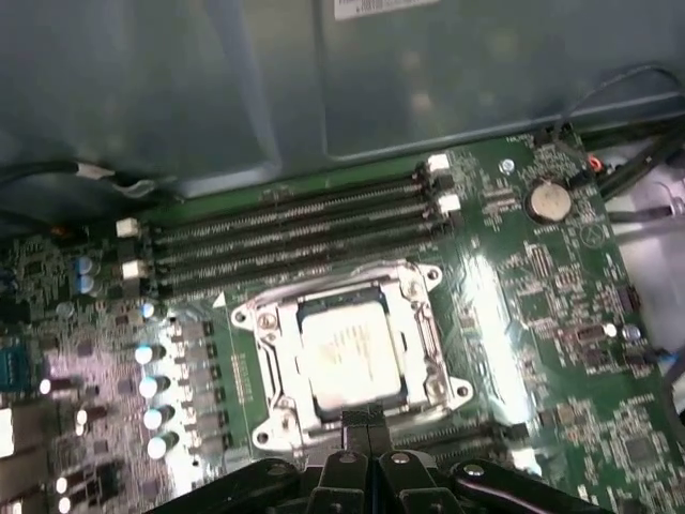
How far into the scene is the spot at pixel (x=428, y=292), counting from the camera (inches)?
Approximately 8.1 in.
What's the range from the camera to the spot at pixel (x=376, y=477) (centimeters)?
Approximately 11.5 cm.
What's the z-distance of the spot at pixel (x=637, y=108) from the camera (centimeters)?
Looks like 22.6 cm.
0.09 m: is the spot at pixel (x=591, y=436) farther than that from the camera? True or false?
true
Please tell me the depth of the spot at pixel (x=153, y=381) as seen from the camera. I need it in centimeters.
That's 18.9 cm.
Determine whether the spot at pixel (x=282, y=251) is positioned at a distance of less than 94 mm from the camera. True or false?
false
